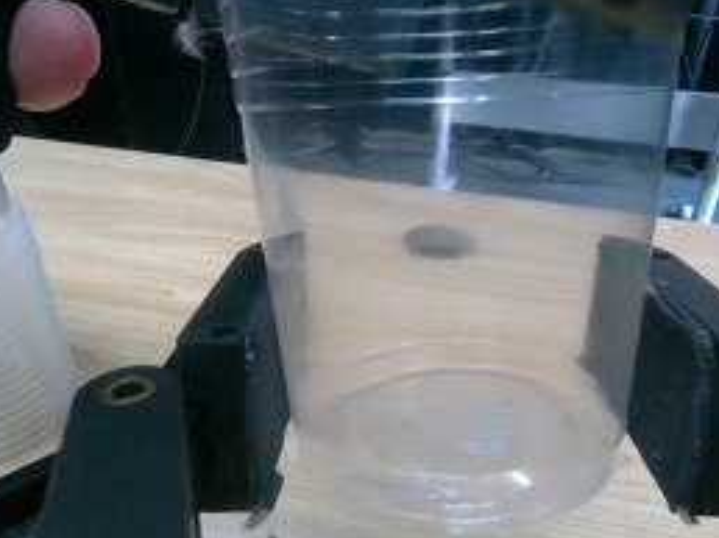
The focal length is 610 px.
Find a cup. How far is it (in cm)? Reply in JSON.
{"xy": [452, 107], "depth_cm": 6.4}
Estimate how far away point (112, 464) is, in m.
0.057
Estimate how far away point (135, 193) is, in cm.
47.1
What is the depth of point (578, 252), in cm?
7.2
